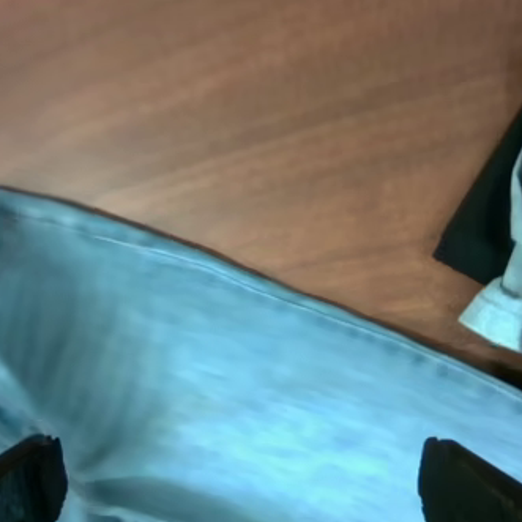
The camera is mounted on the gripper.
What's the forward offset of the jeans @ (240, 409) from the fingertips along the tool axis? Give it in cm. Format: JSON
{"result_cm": 24.0}
